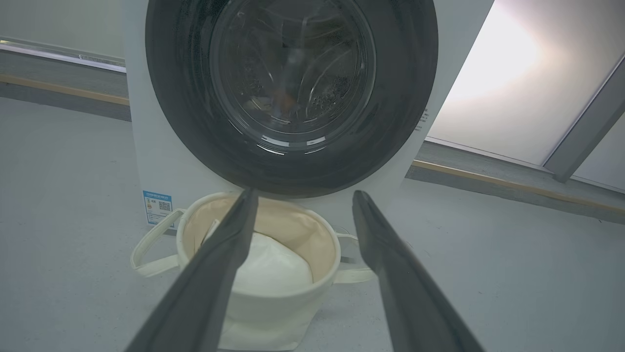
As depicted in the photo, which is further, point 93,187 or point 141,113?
point 93,187

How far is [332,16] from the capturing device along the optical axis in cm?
40.1

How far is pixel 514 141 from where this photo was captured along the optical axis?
61.43 inches

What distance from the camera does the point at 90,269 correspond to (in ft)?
1.79

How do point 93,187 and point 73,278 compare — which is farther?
point 93,187

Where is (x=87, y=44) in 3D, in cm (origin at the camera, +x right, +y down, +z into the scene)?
(-106.6, -60.6, 110.3)

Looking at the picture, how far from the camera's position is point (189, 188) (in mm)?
576

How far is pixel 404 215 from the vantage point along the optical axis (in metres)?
0.99

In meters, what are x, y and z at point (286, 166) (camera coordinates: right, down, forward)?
(-0.048, -0.008, 0.510)

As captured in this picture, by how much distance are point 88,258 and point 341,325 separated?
630 millimetres

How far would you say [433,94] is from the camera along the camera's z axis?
18.03 inches

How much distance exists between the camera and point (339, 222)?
63.9 cm

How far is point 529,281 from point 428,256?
1.271 ft

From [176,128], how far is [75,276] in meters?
0.43

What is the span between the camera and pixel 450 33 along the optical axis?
15.82 inches

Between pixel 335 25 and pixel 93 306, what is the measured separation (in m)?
0.73

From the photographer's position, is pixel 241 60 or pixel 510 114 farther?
pixel 510 114

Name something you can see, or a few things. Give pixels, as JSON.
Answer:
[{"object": "glass", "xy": [274, 103]}]
